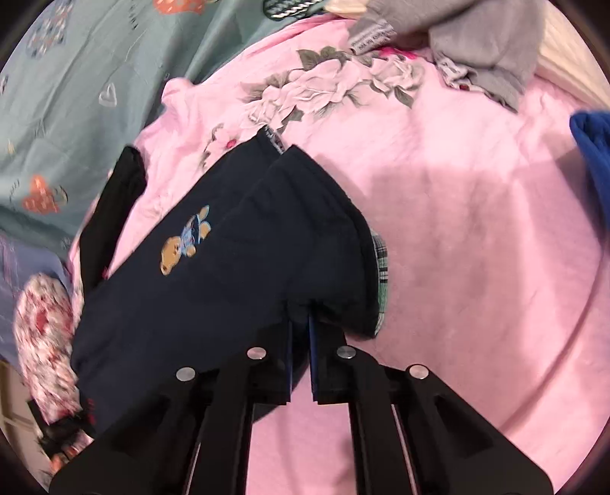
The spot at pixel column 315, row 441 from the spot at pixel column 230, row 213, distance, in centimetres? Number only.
15.3
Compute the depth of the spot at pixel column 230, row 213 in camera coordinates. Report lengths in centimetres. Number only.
15.4
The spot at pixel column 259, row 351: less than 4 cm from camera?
No
